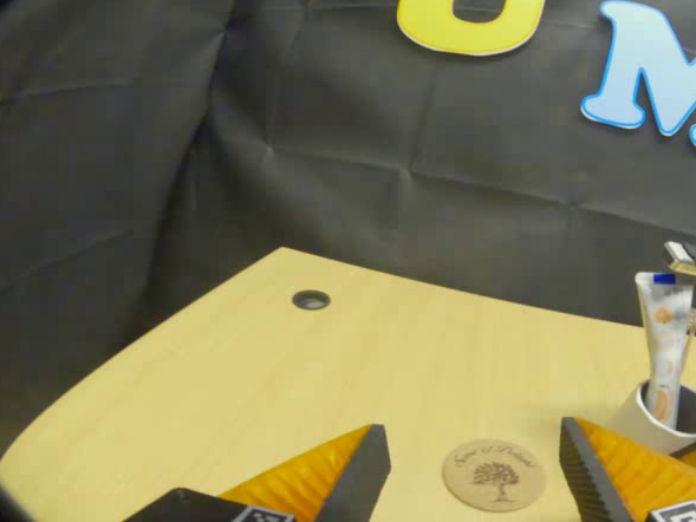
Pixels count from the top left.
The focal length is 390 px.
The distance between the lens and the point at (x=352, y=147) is 32.3 in.
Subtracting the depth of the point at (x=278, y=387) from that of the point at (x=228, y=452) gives -4.2 in.
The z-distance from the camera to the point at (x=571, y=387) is 16.9 in.
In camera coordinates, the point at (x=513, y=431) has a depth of 14.4 in.
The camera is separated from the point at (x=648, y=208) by 23.2 in.
